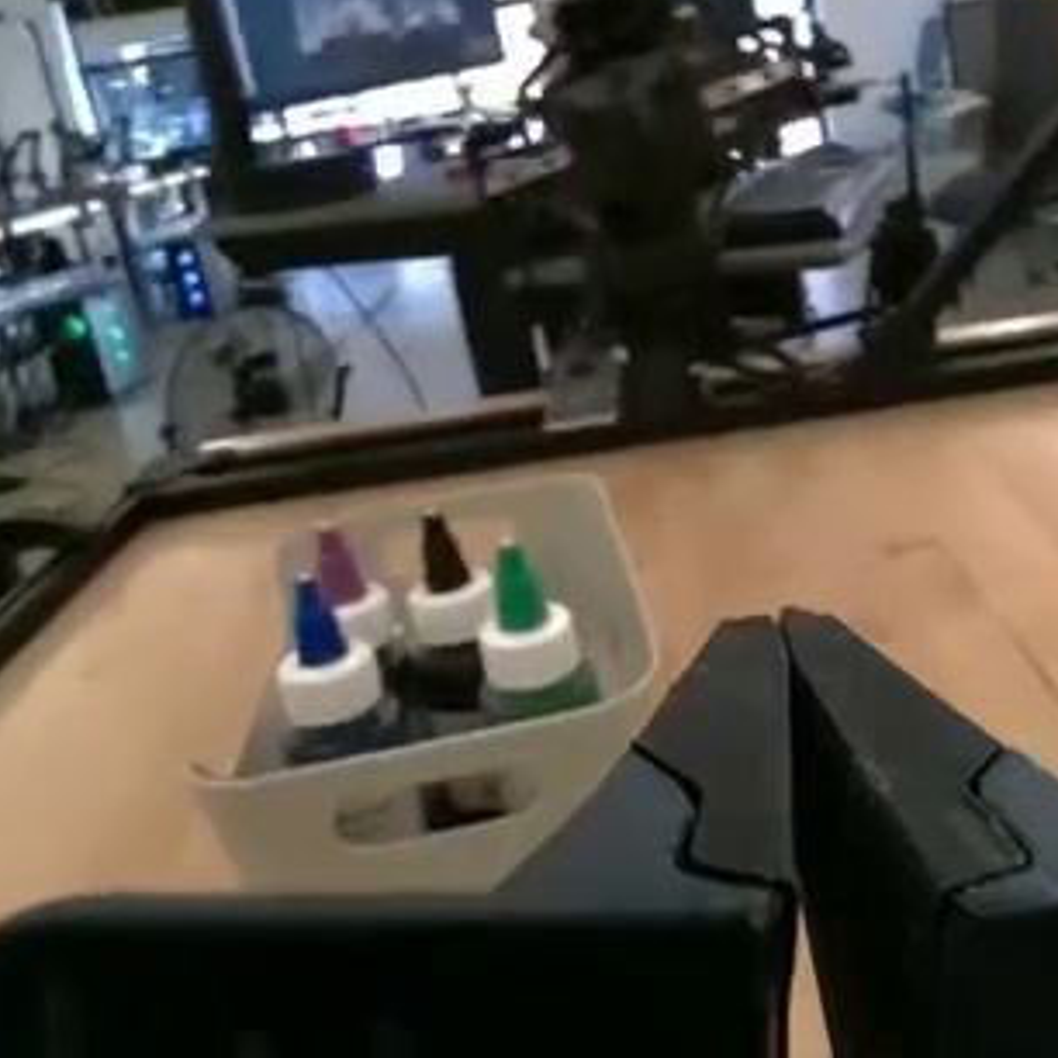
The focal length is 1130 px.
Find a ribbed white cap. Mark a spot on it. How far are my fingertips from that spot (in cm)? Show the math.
Where the fingertips would meet: pixel (766, 643), depth ≈ 11.0 cm
Ribbed white cap: pixel (534, 658), depth ≈ 30.8 cm
Forward = object depth − fingertip depth = 30.8 − 11.0 = 19.8 cm
Right of the fingertips ≈ -4.5 cm
Down from the fingertips ≈ 3.9 cm
Straight-line distance = √(forward² + right² + down²) = √(19.8² + (-4.5)² + 3.9²) = 20.7 cm
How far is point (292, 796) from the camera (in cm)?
29.2
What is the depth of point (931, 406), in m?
0.758
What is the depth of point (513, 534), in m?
0.479
